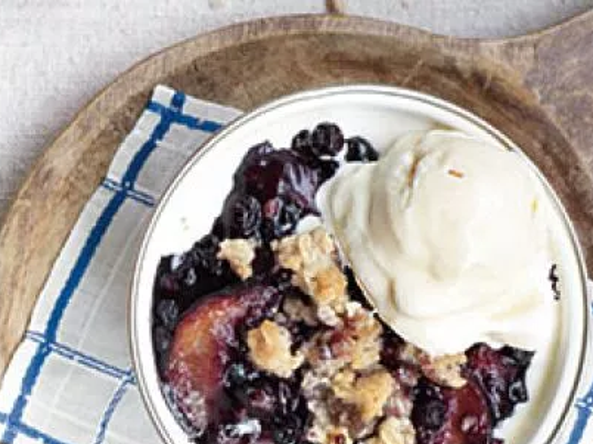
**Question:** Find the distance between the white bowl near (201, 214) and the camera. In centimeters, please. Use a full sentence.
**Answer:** Measured from the camera, the white bowl near (201, 214) is 55.4 centimeters away.

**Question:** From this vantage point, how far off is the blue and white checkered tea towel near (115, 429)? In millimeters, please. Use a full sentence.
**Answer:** The camera sees the blue and white checkered tea towel near (115, 429) at a depth of 601 millimeters.

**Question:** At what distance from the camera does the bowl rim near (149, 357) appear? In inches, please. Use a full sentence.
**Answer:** The distance between the lens and the bowl rim near (149, 357) is 21.8 inches.

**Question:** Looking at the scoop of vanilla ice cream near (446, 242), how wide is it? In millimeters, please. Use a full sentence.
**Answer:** The width across the scoop of vanilla ice cream near (446, 242) works out to 74 millimeters.

